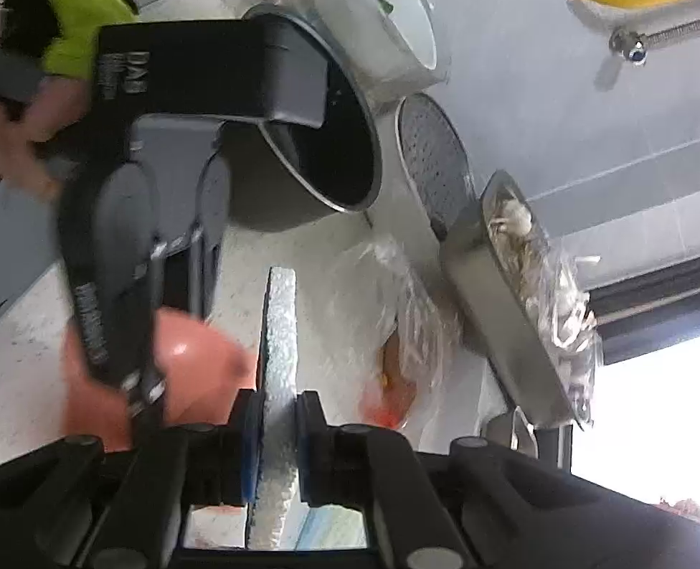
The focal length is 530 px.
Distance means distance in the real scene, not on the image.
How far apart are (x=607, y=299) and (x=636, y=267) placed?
0.07 metres

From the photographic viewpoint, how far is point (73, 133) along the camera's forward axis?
18.7 cm

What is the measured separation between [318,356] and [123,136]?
38.5 centimetres

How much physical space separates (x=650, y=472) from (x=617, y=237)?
0.36 m

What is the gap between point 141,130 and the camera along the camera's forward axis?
174mm

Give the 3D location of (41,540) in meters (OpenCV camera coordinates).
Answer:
(-0.037, 0.032, 0.052)

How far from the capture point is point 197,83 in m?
0.16

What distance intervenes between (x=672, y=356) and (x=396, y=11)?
0.69 meters

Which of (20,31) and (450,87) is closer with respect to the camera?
(20,31)

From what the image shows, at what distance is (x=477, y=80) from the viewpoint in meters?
0.79

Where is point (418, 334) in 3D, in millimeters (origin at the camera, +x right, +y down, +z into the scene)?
(79, 57, 610)

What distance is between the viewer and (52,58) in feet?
0.59

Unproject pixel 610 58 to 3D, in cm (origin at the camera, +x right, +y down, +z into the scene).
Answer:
(41.0, -34.1, 69.9)

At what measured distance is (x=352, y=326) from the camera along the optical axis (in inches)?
23.33

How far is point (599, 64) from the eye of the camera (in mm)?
712

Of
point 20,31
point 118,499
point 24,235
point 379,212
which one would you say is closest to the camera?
point 118,499

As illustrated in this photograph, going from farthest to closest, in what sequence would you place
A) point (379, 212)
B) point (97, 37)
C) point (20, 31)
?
point (379, 212) > point (20, 31) > point (97, 37)

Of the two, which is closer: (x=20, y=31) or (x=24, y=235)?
(x=20, y=31)

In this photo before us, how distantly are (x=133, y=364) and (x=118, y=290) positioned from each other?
1.27 inches

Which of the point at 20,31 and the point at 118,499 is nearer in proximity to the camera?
the point at 118,499

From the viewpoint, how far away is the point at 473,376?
65.0 centimetres

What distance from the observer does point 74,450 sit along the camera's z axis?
7.9cm

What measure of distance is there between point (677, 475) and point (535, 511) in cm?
72.9
